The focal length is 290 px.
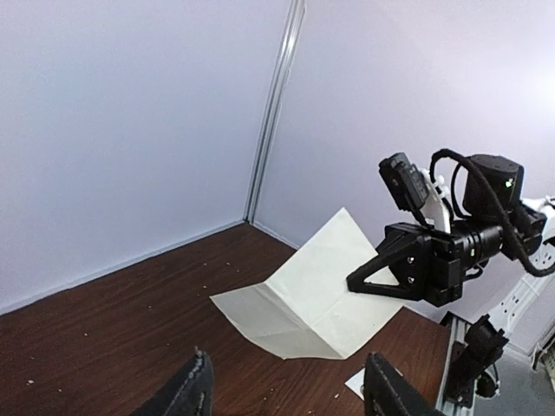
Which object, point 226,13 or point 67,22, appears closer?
point 67,22

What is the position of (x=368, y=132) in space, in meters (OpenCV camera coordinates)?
(0.221, -0.224, 0.730)

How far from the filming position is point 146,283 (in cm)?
57.3

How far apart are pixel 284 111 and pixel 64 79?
62.9 cm

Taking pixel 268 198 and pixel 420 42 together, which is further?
pixel 268 198

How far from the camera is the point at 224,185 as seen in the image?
83.7cm

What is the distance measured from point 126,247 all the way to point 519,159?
0.952 metres

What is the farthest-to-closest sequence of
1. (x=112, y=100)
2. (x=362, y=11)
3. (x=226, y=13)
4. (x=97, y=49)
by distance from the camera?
1. (x=362, y=11)
2. (x=226, y=13)
3. (x=112, y=100)
4. (x=97, y=49)

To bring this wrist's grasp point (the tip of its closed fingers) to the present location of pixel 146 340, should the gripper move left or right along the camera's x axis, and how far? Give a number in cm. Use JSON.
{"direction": "left", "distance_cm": 24.5}

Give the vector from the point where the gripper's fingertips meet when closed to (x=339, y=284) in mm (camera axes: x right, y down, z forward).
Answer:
(48, 9, 165)

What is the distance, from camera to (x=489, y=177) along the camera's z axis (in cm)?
24.2

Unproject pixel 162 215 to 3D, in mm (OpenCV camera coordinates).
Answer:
(-305, -4, 682)

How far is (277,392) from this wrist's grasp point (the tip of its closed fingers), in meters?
0.402

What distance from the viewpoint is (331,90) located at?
2.494 ft

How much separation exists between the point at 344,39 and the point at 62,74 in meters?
0.694

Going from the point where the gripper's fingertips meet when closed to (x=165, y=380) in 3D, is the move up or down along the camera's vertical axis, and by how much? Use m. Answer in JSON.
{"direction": "down", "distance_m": 0.205}

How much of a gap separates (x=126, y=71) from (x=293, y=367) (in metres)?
0.634

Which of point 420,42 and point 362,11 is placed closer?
point 420,42

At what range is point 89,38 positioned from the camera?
1.194 feet

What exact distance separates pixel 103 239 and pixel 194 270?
8.86 inches

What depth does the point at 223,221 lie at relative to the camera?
902mm

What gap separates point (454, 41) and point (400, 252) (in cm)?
62.9

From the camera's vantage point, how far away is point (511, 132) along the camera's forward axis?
525 millimetres

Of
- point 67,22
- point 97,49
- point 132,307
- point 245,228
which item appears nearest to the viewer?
point 67,22

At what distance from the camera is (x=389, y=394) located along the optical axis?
6.6 centimetres

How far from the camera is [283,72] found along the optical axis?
0.815m

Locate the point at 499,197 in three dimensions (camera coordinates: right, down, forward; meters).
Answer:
(0.219, -0.020, 0.243)
